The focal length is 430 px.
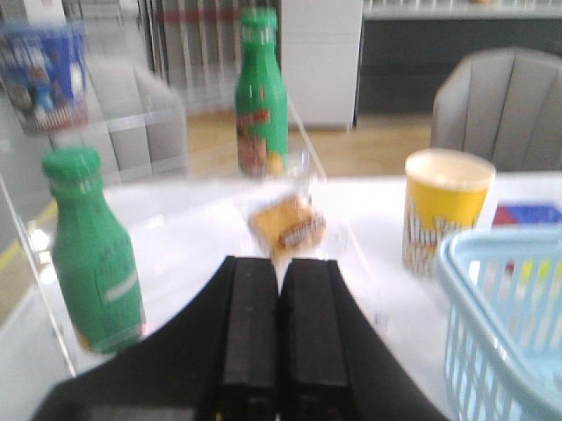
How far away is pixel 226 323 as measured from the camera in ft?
0.28

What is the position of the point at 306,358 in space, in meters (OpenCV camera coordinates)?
(0.004, 0.029, 0.075)

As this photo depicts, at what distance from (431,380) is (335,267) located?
47.8cm

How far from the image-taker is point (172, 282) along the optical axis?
670 millimetres

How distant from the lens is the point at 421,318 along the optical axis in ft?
1.97

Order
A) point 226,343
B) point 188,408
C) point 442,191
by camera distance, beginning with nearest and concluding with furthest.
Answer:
1. point 188,408
2. point 226,343
3. point 442,191

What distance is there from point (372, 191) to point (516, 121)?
1039 millimetres

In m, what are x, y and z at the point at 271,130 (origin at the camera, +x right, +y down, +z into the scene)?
(-0.012, -0.073, 0.516)

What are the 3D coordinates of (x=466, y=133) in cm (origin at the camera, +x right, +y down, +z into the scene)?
(74.2, -23.0, 173.8)

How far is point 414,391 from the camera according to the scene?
0.232 ft

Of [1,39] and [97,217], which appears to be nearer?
[97,217]

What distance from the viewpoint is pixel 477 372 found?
0.39m

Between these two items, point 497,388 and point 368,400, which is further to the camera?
point 497,388

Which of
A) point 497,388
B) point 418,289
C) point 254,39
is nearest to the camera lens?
point 497,388

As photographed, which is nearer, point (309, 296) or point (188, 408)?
point (188, 408)

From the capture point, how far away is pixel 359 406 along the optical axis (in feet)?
0.21

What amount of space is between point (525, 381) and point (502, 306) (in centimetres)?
20.6

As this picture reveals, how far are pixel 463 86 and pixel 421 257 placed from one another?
1229 mm

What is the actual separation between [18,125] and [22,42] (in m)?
0.09

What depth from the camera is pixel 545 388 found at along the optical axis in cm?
28.4

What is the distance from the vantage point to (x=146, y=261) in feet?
2.37

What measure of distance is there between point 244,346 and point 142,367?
0.02 m

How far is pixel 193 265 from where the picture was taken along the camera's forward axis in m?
0.71
